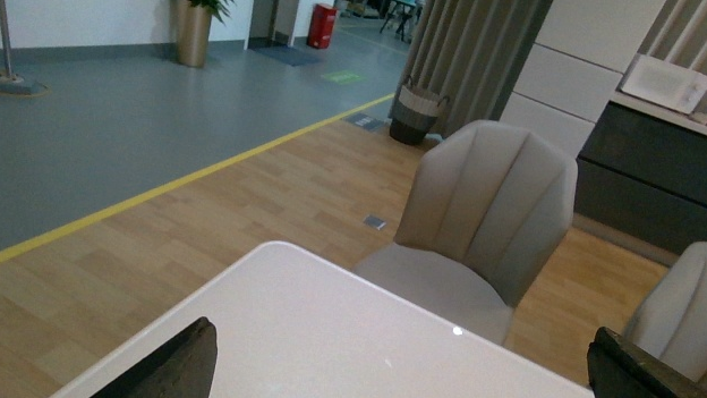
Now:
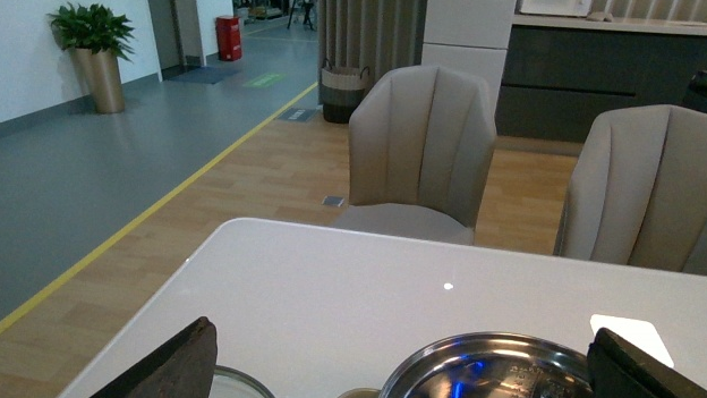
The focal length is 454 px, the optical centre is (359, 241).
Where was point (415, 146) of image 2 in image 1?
[479, 205]
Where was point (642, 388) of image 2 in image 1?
on the gripper
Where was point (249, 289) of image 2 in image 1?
[272, 337]
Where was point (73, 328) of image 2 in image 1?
[85, 273]
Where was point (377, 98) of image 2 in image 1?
[457, 145]
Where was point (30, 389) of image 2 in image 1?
[25, 323]
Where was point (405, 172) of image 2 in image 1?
[460, 227]
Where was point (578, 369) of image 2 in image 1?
out of view
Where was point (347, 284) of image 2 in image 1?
[377, 364]
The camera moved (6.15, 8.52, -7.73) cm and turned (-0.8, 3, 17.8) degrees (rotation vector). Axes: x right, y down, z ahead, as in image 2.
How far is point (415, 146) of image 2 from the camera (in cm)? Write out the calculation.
In image 1: (479, 205)
Lens distortion: small
Without the rotation = (479, 205) rotated by (0.8, -3, -17.8) degrees = (437, 168)
Parallax in x = 437 - 415 = 22 px
Pixels from centre = 437 - 359 = 78 px
Depth = (focal length * move right - pixels from centre * move ahead) / parallax = (454 * 6.15 - 78 * (-7.73)) / 22 = (2792.1 - (-602.94)) / 22 = 3395.04 / 22 = 154.3 cm
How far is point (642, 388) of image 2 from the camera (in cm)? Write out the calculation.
In image 1: it moves with the camera, so can't triangulate
Estimated depth ~ 8.3 cm
